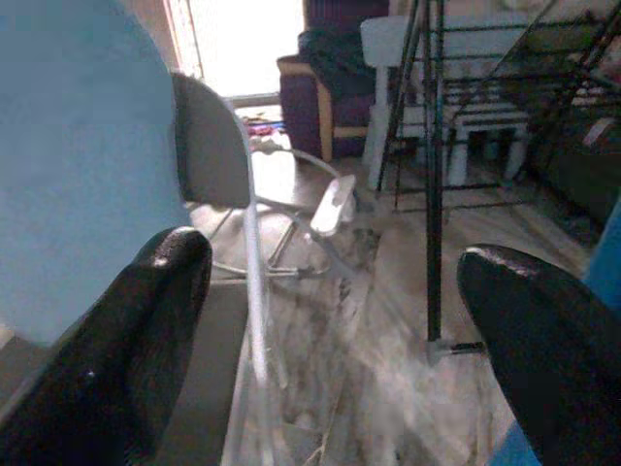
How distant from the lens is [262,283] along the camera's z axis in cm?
55.7

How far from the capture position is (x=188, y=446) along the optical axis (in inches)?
18.38

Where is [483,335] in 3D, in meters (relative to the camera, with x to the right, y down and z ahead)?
(0.040, 0.025, 0.095)

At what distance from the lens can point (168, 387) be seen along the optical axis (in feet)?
0.243

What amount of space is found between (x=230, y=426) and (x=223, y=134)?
0.372 m

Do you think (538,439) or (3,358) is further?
(3,358)

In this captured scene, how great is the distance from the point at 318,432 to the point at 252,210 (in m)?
0.554

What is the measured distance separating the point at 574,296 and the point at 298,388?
0.925 meters

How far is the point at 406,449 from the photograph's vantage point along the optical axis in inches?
31.67

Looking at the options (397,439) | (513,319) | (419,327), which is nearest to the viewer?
(513,319)

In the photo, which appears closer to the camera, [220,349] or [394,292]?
[220,349]

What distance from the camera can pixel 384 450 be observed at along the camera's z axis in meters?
0.803

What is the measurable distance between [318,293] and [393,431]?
44.0 cm

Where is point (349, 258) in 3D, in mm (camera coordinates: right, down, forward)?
(113, 87, 1289)

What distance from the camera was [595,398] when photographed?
0.061 meters

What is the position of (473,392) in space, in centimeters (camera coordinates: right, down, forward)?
(36.2, 36.6, 89.8)

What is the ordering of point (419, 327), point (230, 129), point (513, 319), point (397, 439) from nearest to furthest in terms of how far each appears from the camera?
point (513, 319) < point (230, 129) < point (397, 439) < point (419, 327)

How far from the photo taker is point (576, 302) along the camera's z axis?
0.071m

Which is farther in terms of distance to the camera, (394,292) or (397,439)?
(394,292)

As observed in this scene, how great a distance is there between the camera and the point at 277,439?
0.828m

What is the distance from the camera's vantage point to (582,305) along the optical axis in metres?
0.070

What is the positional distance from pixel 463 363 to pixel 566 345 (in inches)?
39.11

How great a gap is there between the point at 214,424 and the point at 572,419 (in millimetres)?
502
